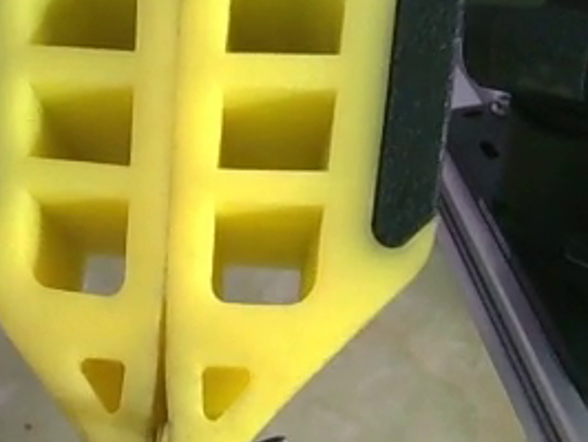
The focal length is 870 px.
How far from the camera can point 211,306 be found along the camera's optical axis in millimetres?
87

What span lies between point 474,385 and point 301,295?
0.29 meters

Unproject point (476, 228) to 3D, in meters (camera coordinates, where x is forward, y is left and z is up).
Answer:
(0.434, -0.084, -0.004)

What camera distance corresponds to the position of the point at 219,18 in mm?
84

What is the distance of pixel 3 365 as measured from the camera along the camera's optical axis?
39.0cm

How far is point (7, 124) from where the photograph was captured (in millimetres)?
84

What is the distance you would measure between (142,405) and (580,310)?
323mm

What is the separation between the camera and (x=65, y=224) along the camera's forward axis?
0.09 meters

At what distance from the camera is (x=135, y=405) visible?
0.287 ft

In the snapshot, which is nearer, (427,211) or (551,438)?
(427,211)

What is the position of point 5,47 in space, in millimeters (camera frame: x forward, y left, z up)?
(83, 28, 17)

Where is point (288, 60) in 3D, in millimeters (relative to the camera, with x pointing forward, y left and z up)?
(84, 1, 15)

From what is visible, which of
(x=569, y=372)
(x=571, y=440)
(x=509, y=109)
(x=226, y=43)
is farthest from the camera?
(x=509, y=109)

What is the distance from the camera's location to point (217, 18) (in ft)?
0.27

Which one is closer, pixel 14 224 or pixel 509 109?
pixel 14 224

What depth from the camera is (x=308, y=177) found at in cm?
8.6

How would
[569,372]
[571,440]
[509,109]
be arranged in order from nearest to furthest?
[571,440], [569,372], [509,109]

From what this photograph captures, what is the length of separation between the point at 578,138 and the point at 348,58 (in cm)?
30.6

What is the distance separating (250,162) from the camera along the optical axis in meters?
0.10

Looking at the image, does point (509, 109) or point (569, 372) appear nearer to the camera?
point (569, 372)
